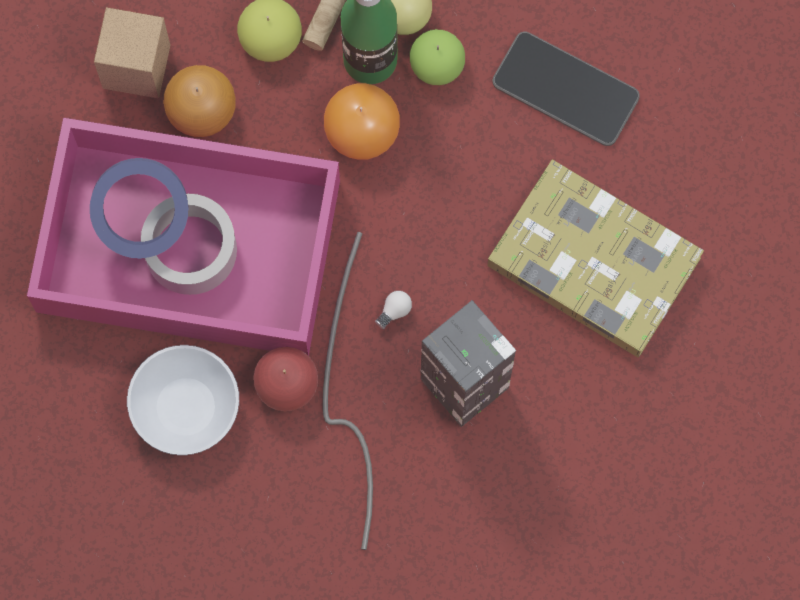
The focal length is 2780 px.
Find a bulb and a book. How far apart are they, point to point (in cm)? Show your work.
Bulb: at (394, 308), depth ≈ 299.1 cm
Book: at (595, 258), depth ≈ 299.7 cm
Gap in the image plane ≈ 22.3 cm
Depth gap = 299.7 - 299.1 = 0.6 cm
Straight-line distance = √(gap in the image plane² + depth gap²) = √(22.3² + 0.6²) = 22.3 cm
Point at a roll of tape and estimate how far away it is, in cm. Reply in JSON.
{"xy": [205, 275], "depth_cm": 297.4}
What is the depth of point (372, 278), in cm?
302.6
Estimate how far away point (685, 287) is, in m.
3.02
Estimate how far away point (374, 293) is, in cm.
302.2
